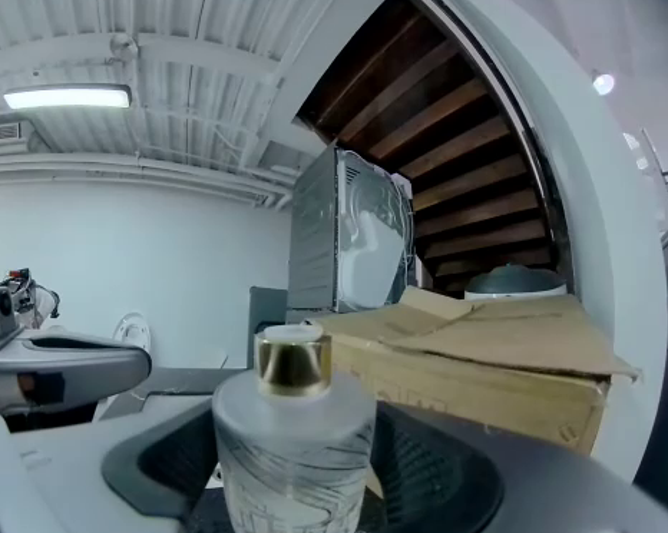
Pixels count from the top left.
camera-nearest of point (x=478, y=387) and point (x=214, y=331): point (x=478, y=387)
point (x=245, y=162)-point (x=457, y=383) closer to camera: point (x=457, y=383)
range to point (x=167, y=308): 1.83 m
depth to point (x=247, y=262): 2.49 m
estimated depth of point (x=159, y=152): 1.86 m
